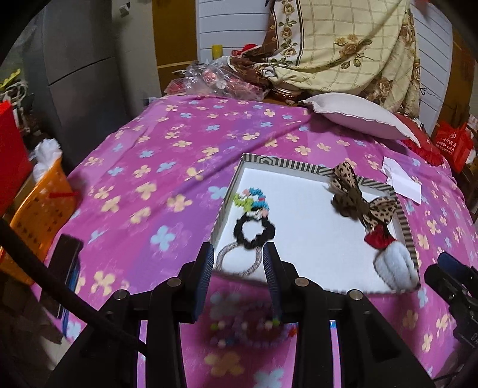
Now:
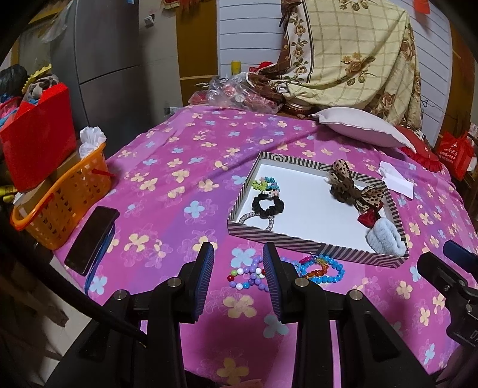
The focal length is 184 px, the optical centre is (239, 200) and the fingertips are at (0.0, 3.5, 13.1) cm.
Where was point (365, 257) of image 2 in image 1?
[374, 295]
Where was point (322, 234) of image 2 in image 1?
[325, 266]
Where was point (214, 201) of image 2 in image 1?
[186, 226]
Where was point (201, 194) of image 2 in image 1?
[171, 216]
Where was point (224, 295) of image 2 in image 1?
[205, 352]
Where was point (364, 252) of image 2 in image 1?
[375, 292]
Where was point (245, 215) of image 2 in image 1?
[225, 247]
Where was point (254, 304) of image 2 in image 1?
[240, 362]
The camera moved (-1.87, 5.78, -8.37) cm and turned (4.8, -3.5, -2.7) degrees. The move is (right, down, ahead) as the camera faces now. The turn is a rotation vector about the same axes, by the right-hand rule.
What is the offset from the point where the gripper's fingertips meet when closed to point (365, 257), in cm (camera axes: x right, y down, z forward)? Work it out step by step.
Match in image 1: (374, 295)
Lens distortion: too large to triangulate
Depth by eye ~ 23.4 cm
Right of the camera ~ 20.4 cm
Down from the camera ~ 9.3 cm
From the fingertips = (right, down, depth) - fingertips = (20.4, 9.3, 23.4) - (0.0, 3.5, 13.1) = (20.4, 5.8, 10.3) cm
Between the fingers? no
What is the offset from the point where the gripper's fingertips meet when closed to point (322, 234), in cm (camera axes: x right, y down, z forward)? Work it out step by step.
Match in image 1: (325, 266)
Lens distortion: too large to triangulate
Depth by eye ~ 29.9 cm
Right of the camera ~ 14.8 cm
Down from the camera ~ 6.1 cm
From the fingertips = (right, down, depth) - fingertips = (14.8, 6.1, 29.9) - (0.0, 3.5, 13.1) = (14.8, 2.6, 16.8) cm
Between the fingers? no
